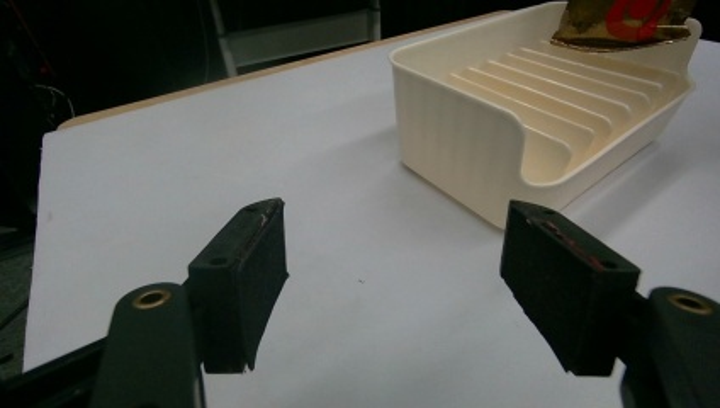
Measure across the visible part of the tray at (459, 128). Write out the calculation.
Real size ≈ 24.5 cm
Edge pixels: (402, 154), (690, 58)
Apparent size = √((690 - 402)² + (154 - 58)²) = 304 px
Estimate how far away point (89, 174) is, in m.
0.333
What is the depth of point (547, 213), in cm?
9.1
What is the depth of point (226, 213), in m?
0.285
